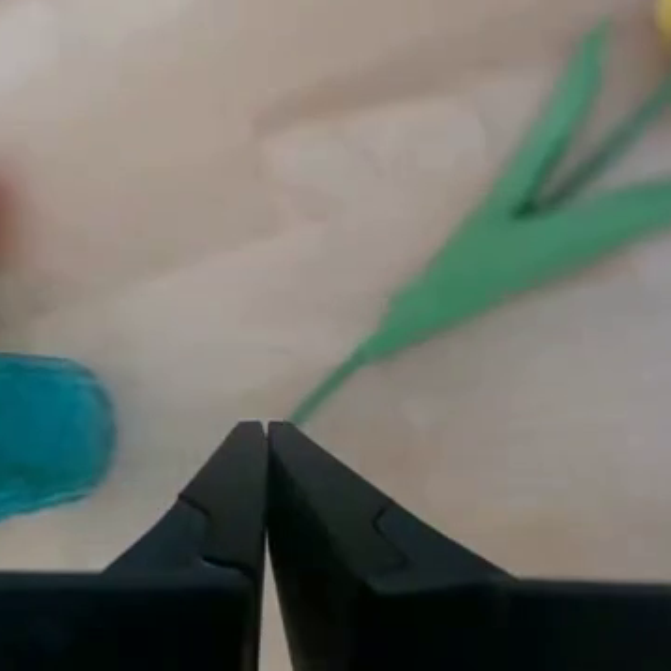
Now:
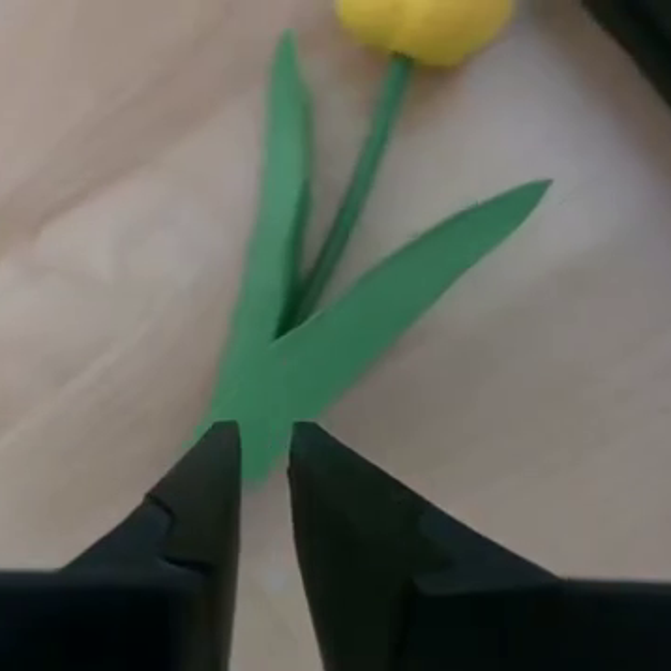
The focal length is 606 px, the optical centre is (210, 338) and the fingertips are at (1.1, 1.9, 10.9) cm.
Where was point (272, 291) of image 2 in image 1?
[512, 197]
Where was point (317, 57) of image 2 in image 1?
[620, 48]
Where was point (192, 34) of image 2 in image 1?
[525, 7]
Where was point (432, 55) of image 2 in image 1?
out of view
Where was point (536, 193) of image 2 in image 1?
out of view
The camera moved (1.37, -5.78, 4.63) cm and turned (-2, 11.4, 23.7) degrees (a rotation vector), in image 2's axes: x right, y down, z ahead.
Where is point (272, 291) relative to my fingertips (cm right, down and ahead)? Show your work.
Match in image 1: (512, 197)
Lens distortion: small
Corrected for the turn = (512, 197) rotated by (2, -11.4, -23.7) degrees = (299, 104)
Parallax in y = 104 - 291 = -187 px
Pixels from centre = 104 - 338 = -234 px
Depth = (focal length * move down - pixels from centre * move ahead) / parallax = (606 * (-5.78) - (-234) * 4.63) / (-187) = (-3502.68 - (-1083.42)) / (-187) = -2419.26 / (-187) = 12.9 cm
Right of the camera = (x - centre x) * depth / focal length = (272 - 210) * 12.9 / 606 = 1.3 cm
Down from the camera = (y - centre y) * depth / focal length = (291 - 338) * 12.9 / 606 = -1.0 cm
From the fingertips = (right, down, depth) - fingertips = (1.3, -1.0, 12.9) - (1.1, 1.9, 10.9) = (0.2, -2.9, 2.0) cm
Would the fingertips close on that exact spot? no
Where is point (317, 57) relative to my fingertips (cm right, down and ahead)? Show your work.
Match in image 1: (620, 48)
Lens distortion: small
Corrected for the turn = (620, 48) rotated by (2, -11.4, -23.7) degrees = (334, -61)
Parallax in y = -61 - 57 = -118 px
Pixels from centre = -61 - 338 = -399 px
Depth = (focal length * move down - pixels from centre * move ahead) / parallax = (606 * (-5.78) - (-399) * 4.63) / (-118) = (-3502.68 - (-1847.37)) / (-118) = -1655.31 / (-118) = 14.0 cm
Right of the camera = (x - centre x) * depth / focal length = (317 - 210) * 14.0 / 606 = 2.5 cm
Down from the camera = (y - centre y) * depth / focal length = (57 - 338) * 14.0 / 606 = -6.5 cm
From the fingertips = (right, down, depth) - fingertips = (2.5, -6.5, 14.0) - (1.1, 1.9, 10.9) = (1.4, -8.4, 3.1) cm
Would the fingertips close on that exact spot? no
